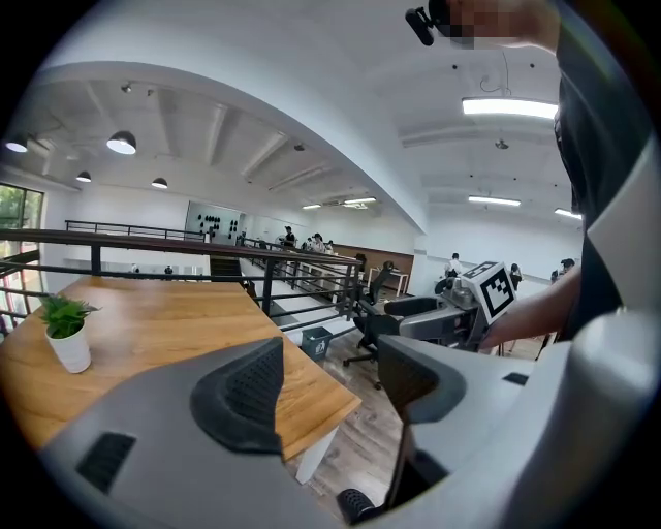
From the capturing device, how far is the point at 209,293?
675 millimetres

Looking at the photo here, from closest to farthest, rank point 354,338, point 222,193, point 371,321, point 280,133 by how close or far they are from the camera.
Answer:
point 371,321 → point 354,338 → point 280,133 → point 222,193

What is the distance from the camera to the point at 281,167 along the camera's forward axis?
4.455m

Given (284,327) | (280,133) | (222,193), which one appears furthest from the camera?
(222,193)

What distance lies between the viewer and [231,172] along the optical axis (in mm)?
5008

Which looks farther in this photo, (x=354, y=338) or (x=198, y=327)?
(x=354, y=338)

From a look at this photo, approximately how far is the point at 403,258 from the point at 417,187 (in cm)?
230.4

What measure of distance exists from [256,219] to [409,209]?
5791 mm

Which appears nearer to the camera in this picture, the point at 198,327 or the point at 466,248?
the point at 198,327

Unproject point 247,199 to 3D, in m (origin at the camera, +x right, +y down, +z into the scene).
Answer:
(-3.504, -2.551, 5.757)

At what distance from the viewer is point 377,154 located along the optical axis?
1.989 m

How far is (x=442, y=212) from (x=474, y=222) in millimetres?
994

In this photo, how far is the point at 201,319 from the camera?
0.455m

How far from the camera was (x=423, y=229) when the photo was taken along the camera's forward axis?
4017 millimetres

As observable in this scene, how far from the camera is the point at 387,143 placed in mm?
2164

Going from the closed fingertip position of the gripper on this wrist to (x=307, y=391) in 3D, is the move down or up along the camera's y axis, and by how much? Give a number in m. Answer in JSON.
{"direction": "down", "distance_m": 0.255}

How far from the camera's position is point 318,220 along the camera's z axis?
22.511ft

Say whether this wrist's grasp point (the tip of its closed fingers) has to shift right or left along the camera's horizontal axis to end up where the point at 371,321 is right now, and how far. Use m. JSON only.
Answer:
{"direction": "right", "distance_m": 0.324}

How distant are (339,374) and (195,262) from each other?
18.282 feet

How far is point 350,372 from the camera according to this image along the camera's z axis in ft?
4.167

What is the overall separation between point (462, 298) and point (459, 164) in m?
4.075

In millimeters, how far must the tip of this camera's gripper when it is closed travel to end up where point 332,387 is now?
344

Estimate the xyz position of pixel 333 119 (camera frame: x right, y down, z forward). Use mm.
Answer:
(12, -1532, 1334)

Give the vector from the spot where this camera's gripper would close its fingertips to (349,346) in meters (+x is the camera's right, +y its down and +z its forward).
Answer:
(0.202, 0.964, 1.603)

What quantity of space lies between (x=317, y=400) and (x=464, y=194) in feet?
17.027

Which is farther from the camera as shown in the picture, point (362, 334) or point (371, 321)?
point (362, 334)

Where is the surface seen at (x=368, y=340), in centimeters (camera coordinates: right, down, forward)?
(31.0, 67.8, 123.0)
